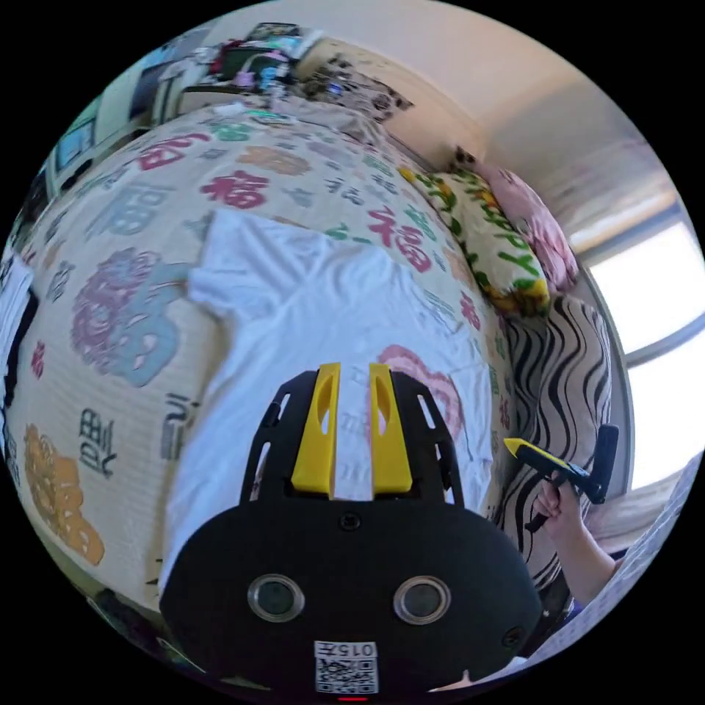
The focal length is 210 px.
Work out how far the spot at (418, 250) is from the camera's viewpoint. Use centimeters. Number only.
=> 51.0
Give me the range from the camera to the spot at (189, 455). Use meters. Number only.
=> 0.160
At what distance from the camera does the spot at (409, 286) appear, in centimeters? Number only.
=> 43.0
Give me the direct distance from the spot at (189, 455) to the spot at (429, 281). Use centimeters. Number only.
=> 57.9
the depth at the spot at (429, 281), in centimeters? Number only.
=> 49.4
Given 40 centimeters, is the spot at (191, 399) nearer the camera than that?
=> yes
